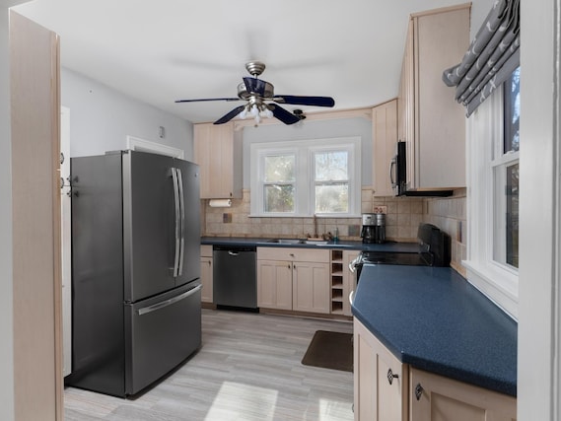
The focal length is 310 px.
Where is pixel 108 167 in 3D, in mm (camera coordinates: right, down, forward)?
(-1236, -312, 2240)

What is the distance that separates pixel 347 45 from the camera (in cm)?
234

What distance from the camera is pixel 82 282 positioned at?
92.5 inches

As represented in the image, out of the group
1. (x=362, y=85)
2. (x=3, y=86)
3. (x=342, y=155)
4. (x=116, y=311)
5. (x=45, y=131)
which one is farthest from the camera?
(x=342, y=155)

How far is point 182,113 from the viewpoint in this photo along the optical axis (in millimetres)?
3971

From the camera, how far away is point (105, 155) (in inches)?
89.5

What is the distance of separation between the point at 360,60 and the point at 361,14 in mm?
639

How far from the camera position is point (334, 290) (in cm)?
371

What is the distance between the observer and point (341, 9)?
190 centimetres

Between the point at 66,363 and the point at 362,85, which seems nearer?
the point at 66,363

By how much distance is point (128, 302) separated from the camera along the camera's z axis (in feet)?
7.14

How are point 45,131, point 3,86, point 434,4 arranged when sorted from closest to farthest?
point 3,86, point 45,131, point 434,4

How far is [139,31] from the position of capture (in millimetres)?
2085

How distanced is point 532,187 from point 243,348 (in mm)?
2902

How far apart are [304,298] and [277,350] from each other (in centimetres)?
90

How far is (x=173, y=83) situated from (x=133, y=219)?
1496mm

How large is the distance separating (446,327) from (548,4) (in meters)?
1.05

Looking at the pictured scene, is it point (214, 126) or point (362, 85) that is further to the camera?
point (214, 126)

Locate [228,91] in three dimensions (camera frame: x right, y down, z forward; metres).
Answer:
(-0.53, -1.21, 3.17)

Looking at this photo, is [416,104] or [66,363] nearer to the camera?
[416,104]

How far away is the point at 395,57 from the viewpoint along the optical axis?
2533 mm

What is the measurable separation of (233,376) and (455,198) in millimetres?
2099

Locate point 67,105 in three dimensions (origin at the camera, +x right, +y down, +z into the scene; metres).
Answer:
(-1.78, -0.87, 2.60)
